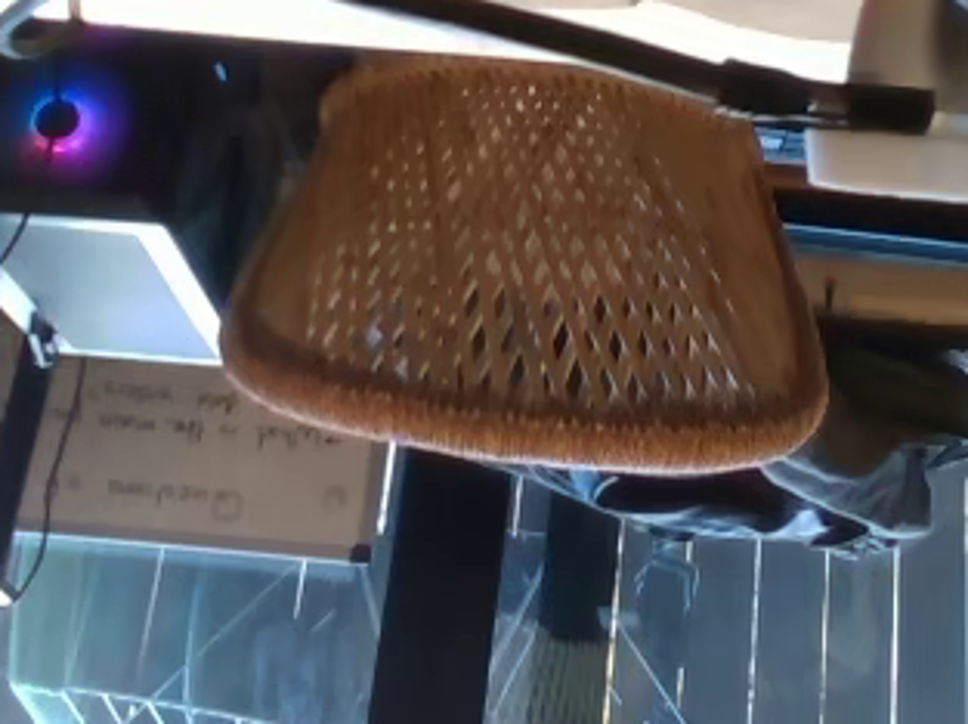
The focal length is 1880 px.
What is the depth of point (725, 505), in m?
2.10
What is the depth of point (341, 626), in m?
3.00
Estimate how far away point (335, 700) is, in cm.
296.9
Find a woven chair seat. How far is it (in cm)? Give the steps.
Position in the image: (524, 261)
Endpoints: (262, 241), (795, 284)
Size in the image = sqrt((795 - 262)^2 + (284 - 241)^2) = 535 px
Physical size ≈ 46.3 cm
Distance from the camera = focal length * physical size / size in the image = 1880 * 46.3 / 535 = 162.7 cm
